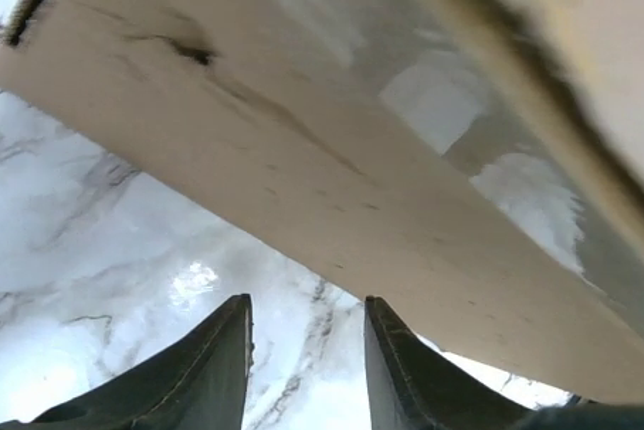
Guess how far the box at 274,48 is from the lens. Give it in centimeters. A rough figure will do.
8cm.
